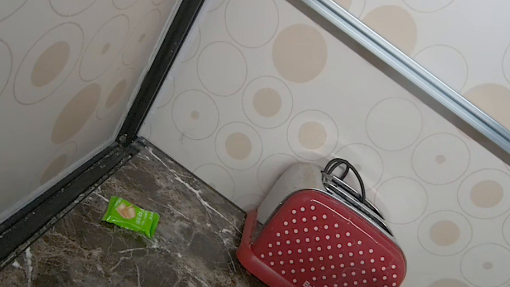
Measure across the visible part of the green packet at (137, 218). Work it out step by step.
Actual span: about 8.1 cm
Edges: (107, 207), (156, 226)
Apparent span = sqrt((156 - 107)^2 + (226 - 207)^2) = 53 px
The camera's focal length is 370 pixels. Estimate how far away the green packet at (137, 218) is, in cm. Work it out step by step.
Distance = focal length * actual span / apparent span = 370 * 8.1 / 53 = 56.5 cm
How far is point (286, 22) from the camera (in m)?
0.703
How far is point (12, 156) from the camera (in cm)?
46.9
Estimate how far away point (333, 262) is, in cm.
63.2
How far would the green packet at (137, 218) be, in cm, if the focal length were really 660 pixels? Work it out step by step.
Distance = focal length * actual span / apparent span = 660 * 8.1 / 53 = 100.9 cm
